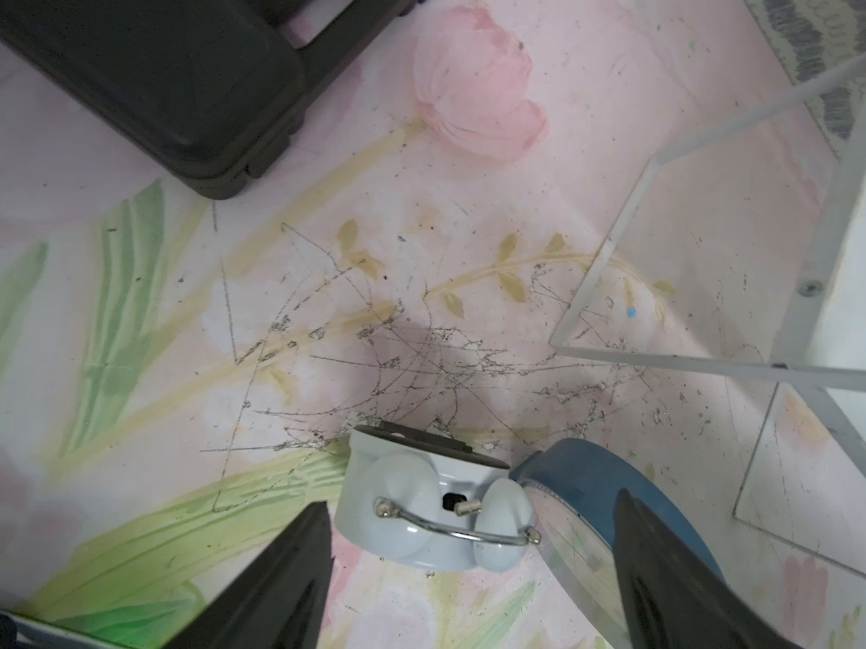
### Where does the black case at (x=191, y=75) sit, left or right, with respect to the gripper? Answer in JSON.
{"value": "left"}

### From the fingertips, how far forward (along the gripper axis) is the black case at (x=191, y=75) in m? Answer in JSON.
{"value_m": 0.106}

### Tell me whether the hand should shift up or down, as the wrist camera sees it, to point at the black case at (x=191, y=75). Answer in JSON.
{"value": "up"}

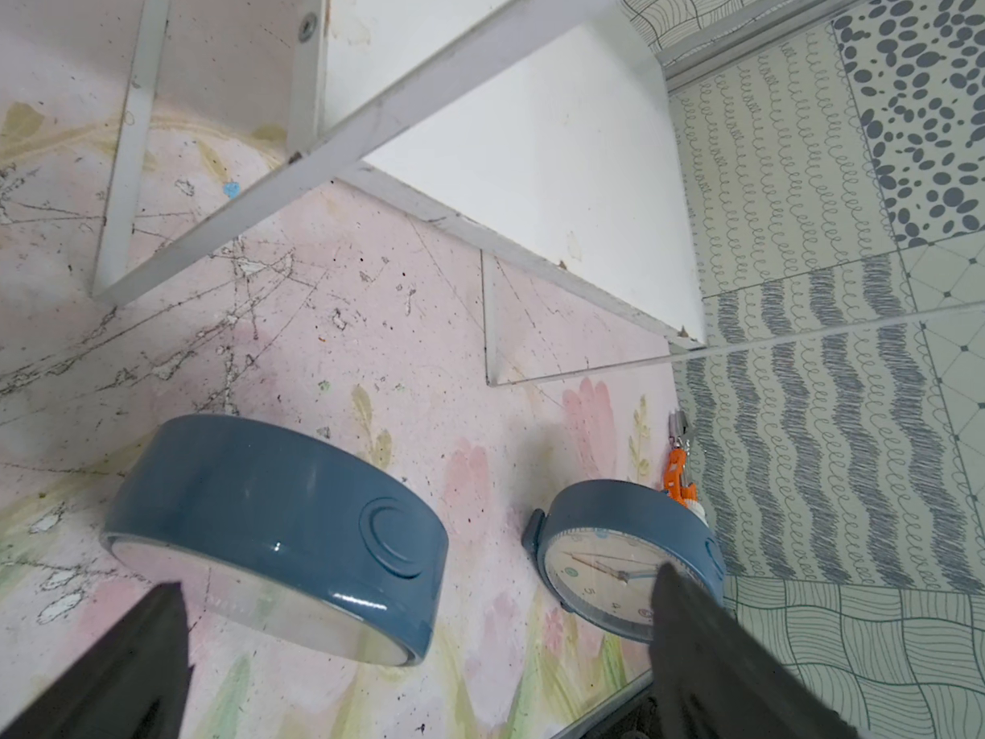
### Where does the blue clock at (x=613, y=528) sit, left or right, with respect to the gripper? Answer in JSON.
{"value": "right"}

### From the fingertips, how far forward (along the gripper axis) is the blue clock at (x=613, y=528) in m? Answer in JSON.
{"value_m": 0.196}

